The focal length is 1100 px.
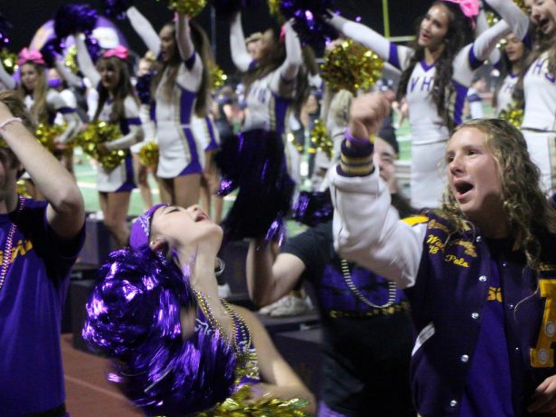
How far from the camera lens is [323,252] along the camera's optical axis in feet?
10.5

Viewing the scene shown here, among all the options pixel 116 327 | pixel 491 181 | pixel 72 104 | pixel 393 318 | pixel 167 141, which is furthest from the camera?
pixel 72 104

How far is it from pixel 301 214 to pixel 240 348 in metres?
1.11

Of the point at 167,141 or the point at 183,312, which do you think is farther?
the point at 167,141

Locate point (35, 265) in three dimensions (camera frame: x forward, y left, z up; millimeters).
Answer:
(2728, 599, -142)

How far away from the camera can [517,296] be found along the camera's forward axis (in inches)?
92.2

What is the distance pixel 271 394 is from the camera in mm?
2233

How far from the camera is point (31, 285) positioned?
2.71 metres

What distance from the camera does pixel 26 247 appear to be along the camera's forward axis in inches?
108

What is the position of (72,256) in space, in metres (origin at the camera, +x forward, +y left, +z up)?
(2.76, 0.52, -0.12)

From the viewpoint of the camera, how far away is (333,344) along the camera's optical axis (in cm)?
319

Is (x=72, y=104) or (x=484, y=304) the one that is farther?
(x=72, y=104)

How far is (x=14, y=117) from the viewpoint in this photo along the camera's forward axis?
8.93 feet

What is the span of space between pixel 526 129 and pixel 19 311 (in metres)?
3.42

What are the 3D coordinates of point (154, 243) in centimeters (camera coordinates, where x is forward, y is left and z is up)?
(234, 26, -7)

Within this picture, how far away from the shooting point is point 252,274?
288 cm

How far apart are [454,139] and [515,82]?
16.7 ft

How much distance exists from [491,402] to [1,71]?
8.46 m

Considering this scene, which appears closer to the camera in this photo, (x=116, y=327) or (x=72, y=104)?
(x=116, y=327)

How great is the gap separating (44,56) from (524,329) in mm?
7731

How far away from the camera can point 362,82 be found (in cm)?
644

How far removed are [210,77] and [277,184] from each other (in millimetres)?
5927

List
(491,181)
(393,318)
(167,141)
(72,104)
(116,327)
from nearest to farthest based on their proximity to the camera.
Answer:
(116,327) → (491,181) → (393,318) → (167,141) → (72,104)
